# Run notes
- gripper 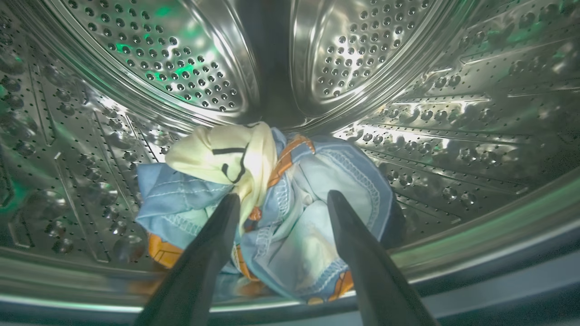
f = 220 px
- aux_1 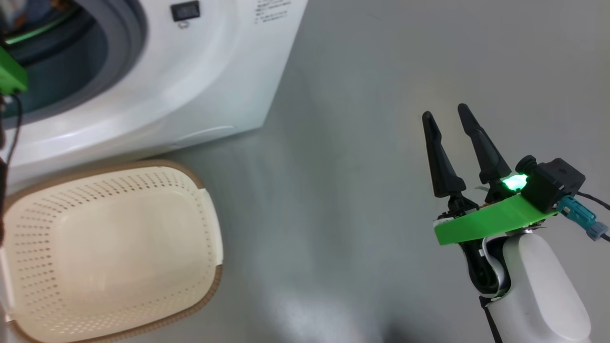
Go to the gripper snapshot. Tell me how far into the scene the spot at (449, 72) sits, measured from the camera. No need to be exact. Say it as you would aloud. twenty-four centimetres
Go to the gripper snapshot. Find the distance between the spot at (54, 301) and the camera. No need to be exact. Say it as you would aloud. ten centimetres
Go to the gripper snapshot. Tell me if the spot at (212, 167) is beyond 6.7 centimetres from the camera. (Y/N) Y
